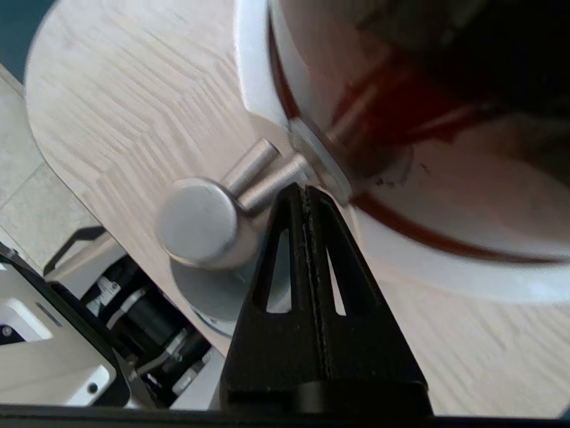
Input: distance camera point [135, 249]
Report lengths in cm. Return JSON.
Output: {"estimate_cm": 37.4}
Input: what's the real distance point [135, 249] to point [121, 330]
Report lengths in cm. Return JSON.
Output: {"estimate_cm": 66.9}
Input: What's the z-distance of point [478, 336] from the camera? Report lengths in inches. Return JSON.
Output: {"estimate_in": 13.9}
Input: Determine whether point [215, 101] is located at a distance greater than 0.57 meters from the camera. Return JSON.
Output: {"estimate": false}
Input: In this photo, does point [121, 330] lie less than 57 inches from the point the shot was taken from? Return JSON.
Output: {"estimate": true}
